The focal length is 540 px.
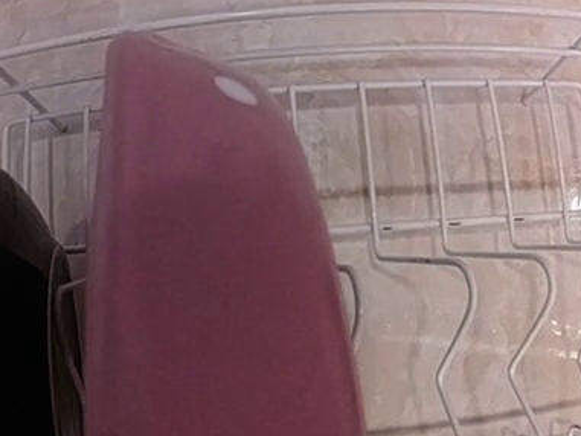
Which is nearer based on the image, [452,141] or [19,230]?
[19,230]

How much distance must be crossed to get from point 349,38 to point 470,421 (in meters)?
0.194

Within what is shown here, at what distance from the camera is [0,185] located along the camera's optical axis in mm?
139

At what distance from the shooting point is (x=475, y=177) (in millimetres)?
247

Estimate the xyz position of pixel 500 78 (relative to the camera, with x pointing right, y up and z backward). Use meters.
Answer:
(0.106, 0.070, -0.251)

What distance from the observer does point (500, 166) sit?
24.8 centimetres

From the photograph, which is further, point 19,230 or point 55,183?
point 55,183

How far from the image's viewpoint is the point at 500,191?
24.7 cm

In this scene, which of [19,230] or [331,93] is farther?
[331,93]

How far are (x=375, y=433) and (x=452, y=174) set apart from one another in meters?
0.127

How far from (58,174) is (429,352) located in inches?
7.74

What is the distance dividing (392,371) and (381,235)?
2.48 inches

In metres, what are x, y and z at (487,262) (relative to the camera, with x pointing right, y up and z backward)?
(0.093, -0.021, -0.244)

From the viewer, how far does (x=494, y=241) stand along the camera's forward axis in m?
0.244

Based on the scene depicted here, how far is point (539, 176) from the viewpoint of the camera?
24.7cm

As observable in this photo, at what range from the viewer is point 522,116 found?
250mm

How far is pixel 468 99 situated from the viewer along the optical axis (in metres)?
0.250

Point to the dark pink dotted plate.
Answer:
(214, 334)
